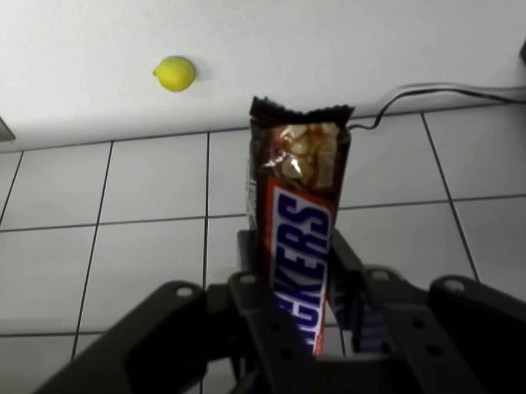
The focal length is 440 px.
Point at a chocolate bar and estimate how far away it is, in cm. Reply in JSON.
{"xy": [300, 141], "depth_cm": 13.3}
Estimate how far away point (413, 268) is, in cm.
65.9
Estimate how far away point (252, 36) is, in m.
0.693
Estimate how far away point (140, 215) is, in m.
0.796
